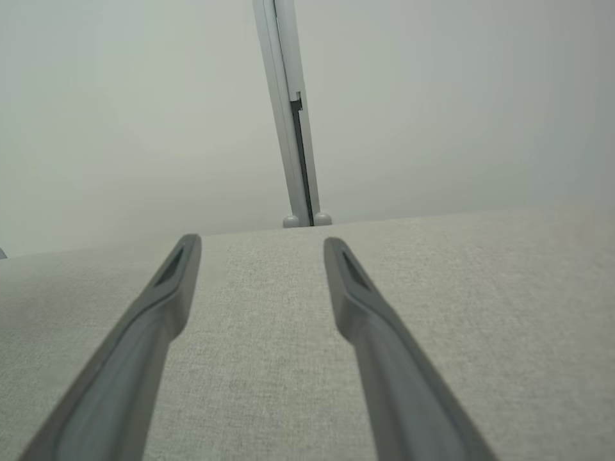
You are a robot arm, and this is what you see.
| point (501,157) camera distance | 622 millimetres |
| farther from lens, point (313,161) or point (291,335) | point (313,161) |
| point (412,226) to point (239,57) dist | 448 millimetres |
